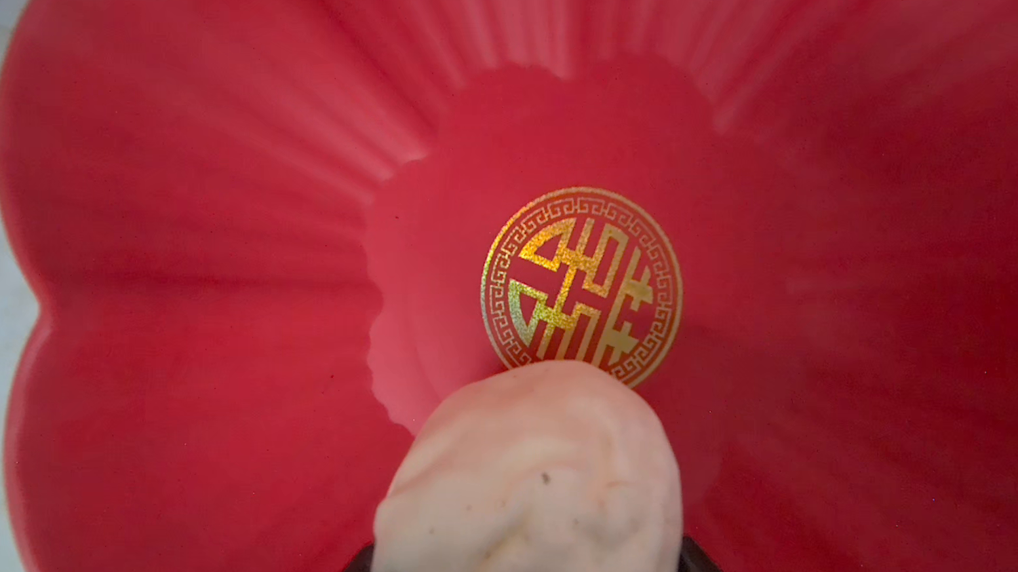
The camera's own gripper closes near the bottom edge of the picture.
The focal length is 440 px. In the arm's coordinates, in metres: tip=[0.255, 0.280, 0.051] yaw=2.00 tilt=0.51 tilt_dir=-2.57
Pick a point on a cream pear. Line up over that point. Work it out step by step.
Cream pear: at (528, 481)
Where the gripper would land: (531, 567)
Offset right in the picture ≈ 0.001 m
Offset up in the picture ≈ 0.024 m
Picture right, in the arm's axes = (cos(yaw), sin(yaw)) = (cos(2.00), sin(2.00)) = (-0.416, 0.909)
Picture up, in the arm's axes = (-sin(yaw), cos(yaw)) = (-0.909, -0.416)
Move = offset right × picture right + offset up × picture up = 0.001 × (-0.416, 0.909) + 0.024 × (-0.909, -0.416) = (-0.022, -0.009) m
Target = tip + move = (0.255, 0.280) + (-0.022, -0.009) = (0.233, 0.271) m
Distance to move = √((-0.022)² + (-0.009)²) = 0.024 m
Lined up already (within 0.02 m)? 0.024 ≥ 0.02, so no
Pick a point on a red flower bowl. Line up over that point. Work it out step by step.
Red flower bowl: at (187, 209)
Where the gripper would land: (531, 567)
Offset right in the picture ≈ -0.088 m
Offset up in the picture ≈ 0.075 m
Picture right, in the arm's axes = (cos(yaw), sin(yaw)) = (cos(2.00), sin(2.00)) = (-0.416, 0.909)
Picture up, in the arm's axes = (-sin(yaw), cos(yaw)) = (-0.909, -0.416)
Move = offset right × picture right + offset up × picture up = -0.088 × (-0.416, 0.909) + 0.075 × (-0.909, -0.416) = (-0.032, -0.111) m
Target = tip + move = (0.255, 0.280) + (-0.032, -0.111) = (0.223, 0.169) m
Distance to move = √((-0.032)² + (-0.111)²) = 0.116 m
Lined up already (within 0.02 m)? 0.116 ≥ 0.02, so no
